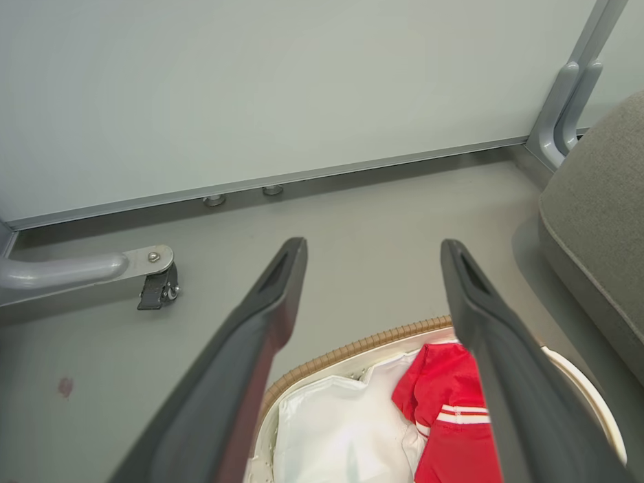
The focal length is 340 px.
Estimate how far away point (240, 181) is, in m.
0.546
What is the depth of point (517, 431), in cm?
5.8
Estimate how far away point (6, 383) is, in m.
0.390
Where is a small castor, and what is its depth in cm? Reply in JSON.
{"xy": [157, 287], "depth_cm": 44.0}
